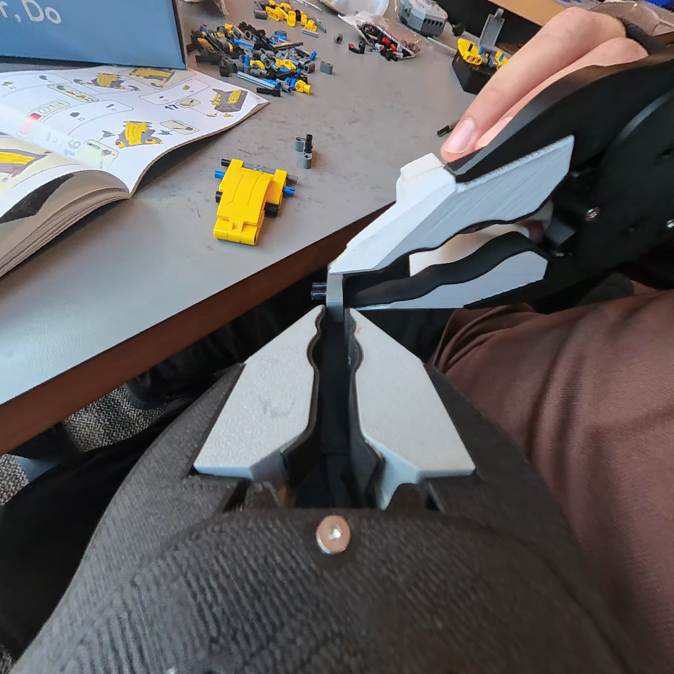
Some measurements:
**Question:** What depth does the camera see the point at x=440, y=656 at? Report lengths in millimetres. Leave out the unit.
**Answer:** 38

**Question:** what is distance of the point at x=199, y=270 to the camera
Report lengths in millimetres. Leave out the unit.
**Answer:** 159

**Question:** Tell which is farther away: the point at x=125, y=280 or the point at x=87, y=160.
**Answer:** point at x=87, y=160

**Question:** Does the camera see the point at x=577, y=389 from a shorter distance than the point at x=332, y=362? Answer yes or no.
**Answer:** Yes.

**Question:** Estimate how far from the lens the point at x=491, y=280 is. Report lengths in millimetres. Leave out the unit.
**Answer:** 142

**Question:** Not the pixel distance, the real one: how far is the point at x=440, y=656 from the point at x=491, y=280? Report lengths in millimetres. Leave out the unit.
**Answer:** 141

